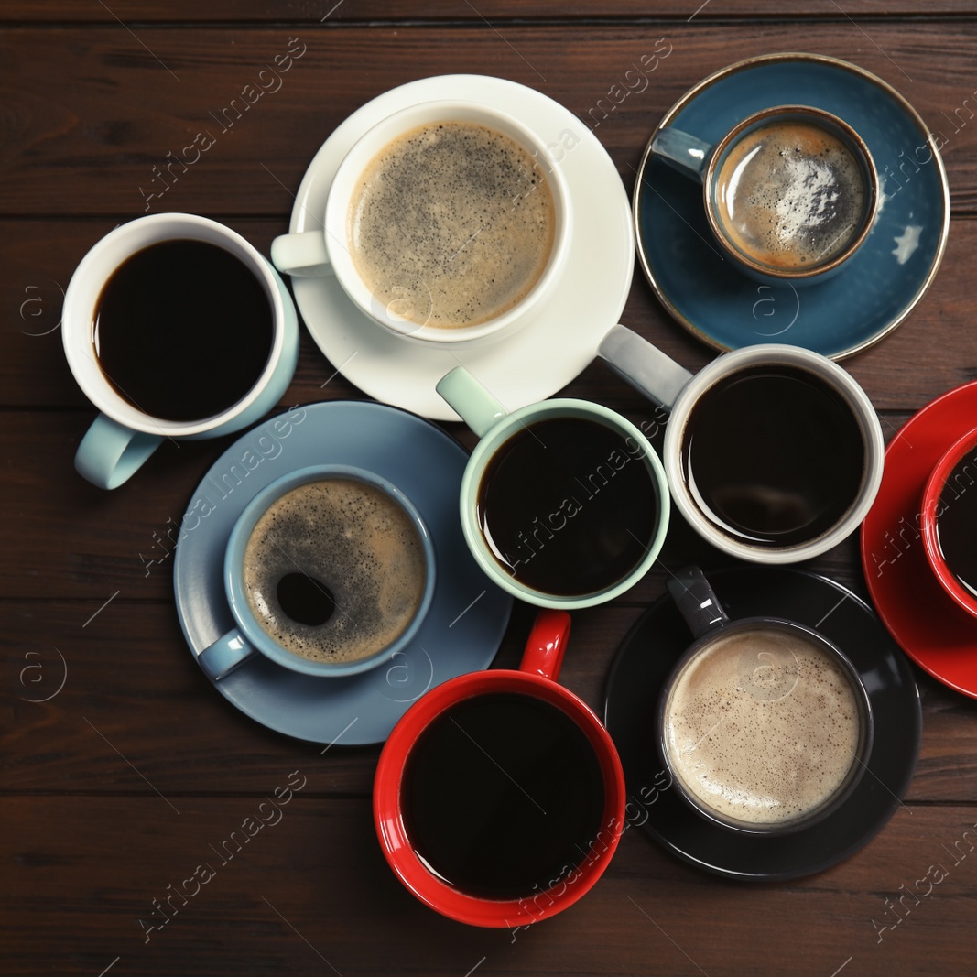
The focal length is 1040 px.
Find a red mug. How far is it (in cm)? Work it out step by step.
Pixel: (442, 702)
Endpoints: (460, 922), (550, 611)
Span in pixels = sqrt((550 - 460)^2 + (922 - 611)^2) = 324 px
Physical span ≈ 13.4 cm
Depth = focal length * physical span / span in pixels = 1040 * 13.4 / 324 = 43.0 cm
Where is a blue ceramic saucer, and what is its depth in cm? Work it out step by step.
Pixel: (450, 611)
Endpoints: (318, 403), (367, 743)
Span in pixels = sqrt((367 - 318)^2 + (743 - 403)^2) = 344 px
Physical span ≈ 15.1 cm
Depth = focal length * physical span / span in pixels = 1040 * 15.1 / 344 = 45.7 cm
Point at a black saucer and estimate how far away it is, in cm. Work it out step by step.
Pixel: (841, 630)
Endpoints: (606, 727), (919, 721)
Span in pixels = sqrt((919 - 606)^2 + (727 - 721)^2) = 313 px
Physical span ≈ 13.8 cm
Depth = focal length * physical span / span in pixels = 1040 * 13.8 / 313 = 45.9 cm
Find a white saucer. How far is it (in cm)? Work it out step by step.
Pixel: (523, 347)
Endpoints: (332, 365), (616, 175)
Span in pixels = sqrt((616 - 332)^2 + (365 - 175)^2) = 342 px
Physical span ≈ 14.8 cm
Depth = focal length * physical span / span in pixels = 1040 * 14.8 / 342 = 45.0 cm
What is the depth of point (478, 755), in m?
0.45
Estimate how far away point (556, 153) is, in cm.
45.5
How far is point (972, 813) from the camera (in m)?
0.47
